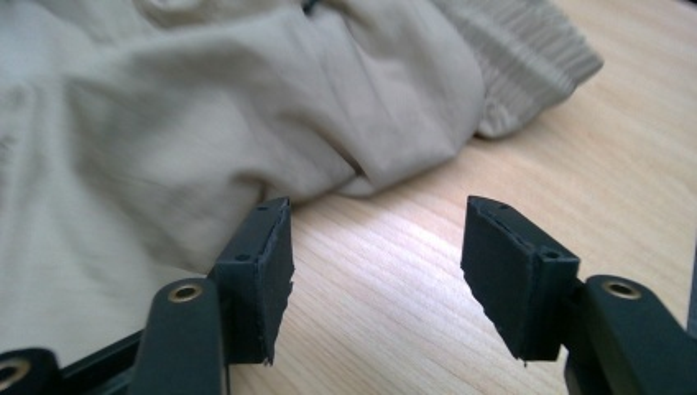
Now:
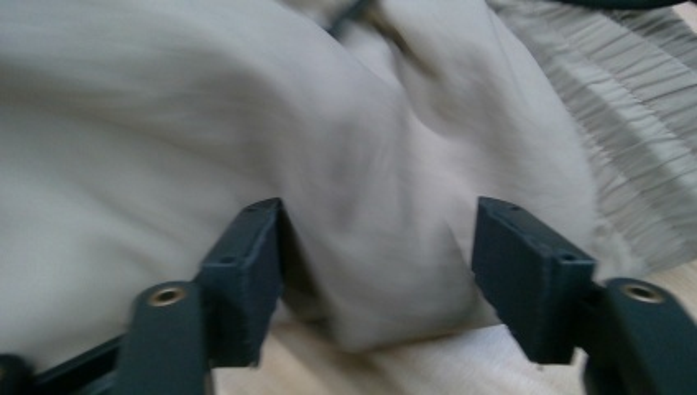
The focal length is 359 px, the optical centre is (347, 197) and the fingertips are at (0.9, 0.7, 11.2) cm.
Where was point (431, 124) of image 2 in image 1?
[374, 56]
